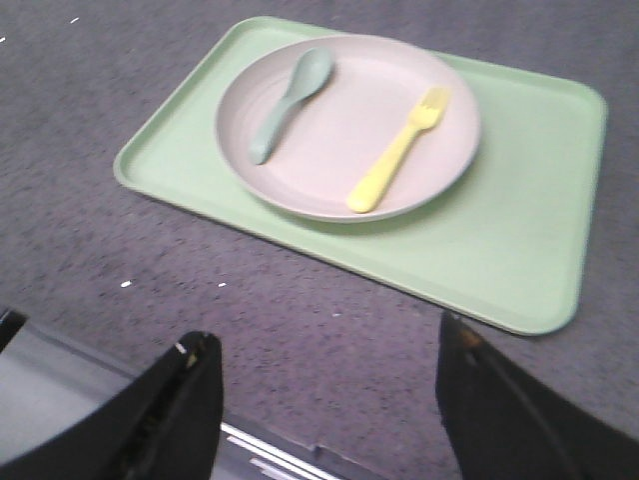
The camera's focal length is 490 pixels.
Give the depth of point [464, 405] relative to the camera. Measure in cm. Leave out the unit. 9.7
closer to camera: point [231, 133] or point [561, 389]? point [561, 389]
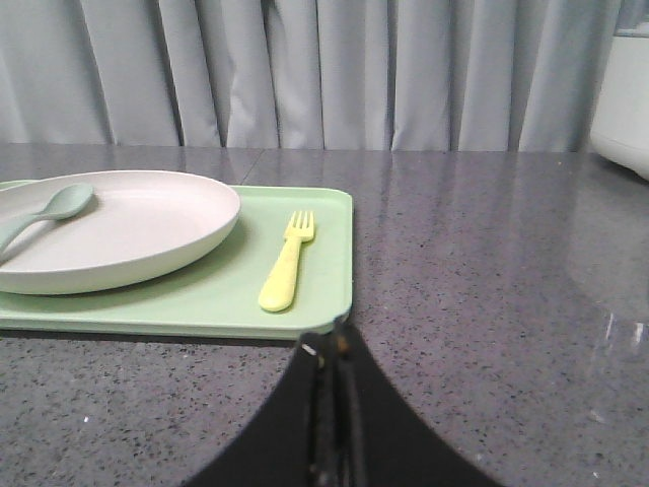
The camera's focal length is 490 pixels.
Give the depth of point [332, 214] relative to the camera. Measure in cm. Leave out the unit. 47.9
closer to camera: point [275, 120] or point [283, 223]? point [283, 223]
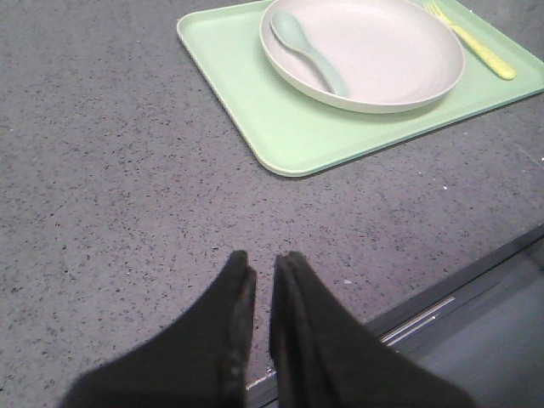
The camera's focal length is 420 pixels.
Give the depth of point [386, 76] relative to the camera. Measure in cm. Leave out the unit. 46.6
